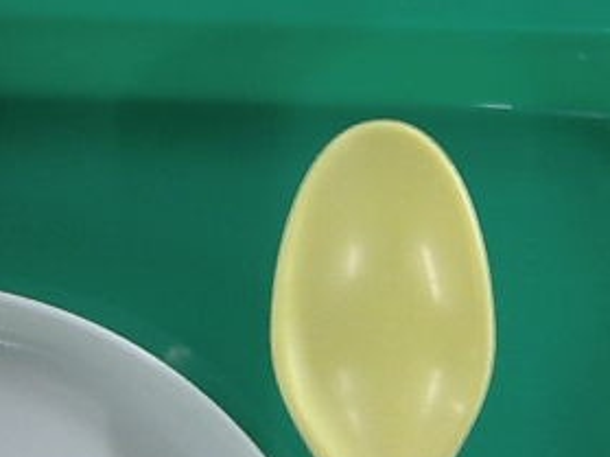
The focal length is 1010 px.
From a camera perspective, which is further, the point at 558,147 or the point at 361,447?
the point at 558,147

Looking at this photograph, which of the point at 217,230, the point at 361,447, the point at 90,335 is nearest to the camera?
the point at 361,447

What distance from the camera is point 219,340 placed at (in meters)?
0.217

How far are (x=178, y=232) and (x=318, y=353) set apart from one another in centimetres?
7.0

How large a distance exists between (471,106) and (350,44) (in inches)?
1.44

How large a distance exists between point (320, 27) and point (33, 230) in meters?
0.077

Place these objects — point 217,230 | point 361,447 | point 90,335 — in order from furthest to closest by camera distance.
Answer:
point 217,230 > point 90,335 > point 361,447

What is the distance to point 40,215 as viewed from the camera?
0.711 feet

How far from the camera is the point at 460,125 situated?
21.9 cm

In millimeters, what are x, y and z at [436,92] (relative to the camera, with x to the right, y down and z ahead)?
(28, -29, 214)

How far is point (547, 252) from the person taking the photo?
21.8 cm

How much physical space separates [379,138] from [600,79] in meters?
0.069

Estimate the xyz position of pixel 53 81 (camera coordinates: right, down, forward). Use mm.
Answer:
(-53, -31, 212)

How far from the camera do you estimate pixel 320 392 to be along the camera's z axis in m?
0.155

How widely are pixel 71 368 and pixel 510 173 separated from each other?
100 millimetres

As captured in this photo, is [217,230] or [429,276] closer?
[429,276]

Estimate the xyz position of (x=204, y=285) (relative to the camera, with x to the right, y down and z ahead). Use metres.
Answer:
(-0.021, 0.012, 0.217)

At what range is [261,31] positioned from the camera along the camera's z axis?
7.53 inches

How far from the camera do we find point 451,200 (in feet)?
0.522

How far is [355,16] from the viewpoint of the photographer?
0.189 m

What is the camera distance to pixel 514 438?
21.6 centimetres

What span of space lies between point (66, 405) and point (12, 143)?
0.056m

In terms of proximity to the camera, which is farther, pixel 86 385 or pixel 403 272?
pixel 86 385
